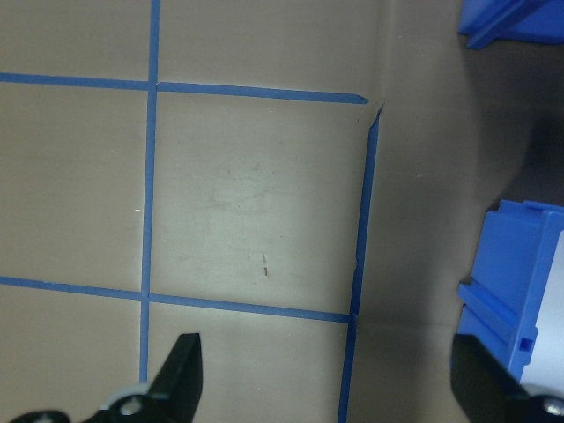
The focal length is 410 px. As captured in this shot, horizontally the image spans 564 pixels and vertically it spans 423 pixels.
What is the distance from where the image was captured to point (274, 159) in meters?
0.440

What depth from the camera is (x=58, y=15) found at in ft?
1.461

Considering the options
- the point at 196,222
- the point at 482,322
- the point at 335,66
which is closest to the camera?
the point at 482,322

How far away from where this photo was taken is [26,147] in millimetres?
467

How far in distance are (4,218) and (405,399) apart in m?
0.509

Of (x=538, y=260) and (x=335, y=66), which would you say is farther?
(x=335, y=66)

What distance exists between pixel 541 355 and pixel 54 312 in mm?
546

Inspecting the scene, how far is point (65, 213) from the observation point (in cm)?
47.3

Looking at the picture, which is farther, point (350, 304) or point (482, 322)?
point (350, 304)

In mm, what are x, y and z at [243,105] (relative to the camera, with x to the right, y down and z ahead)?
(-45, -114, 437)

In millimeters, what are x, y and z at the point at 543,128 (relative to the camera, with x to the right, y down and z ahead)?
(258, -84, 408)

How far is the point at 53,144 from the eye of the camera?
464 millimetres

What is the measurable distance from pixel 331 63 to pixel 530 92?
0.658 feet

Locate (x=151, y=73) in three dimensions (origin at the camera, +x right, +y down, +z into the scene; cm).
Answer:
(-14.6, -15.0, 44.3)

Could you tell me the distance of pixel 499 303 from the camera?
14.13 inches

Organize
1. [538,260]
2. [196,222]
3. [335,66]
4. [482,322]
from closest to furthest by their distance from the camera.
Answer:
1. [538,260]
2. [482,322]
3. [335,66]
4. [196,222]

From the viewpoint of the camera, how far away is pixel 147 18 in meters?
0.436

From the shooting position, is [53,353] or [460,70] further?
[53,353]

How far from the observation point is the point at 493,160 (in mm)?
417

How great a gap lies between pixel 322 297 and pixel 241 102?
0.754 feet

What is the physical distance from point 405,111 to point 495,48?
10.5 centimetres

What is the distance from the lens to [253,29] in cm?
42.6

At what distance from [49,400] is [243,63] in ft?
1.545
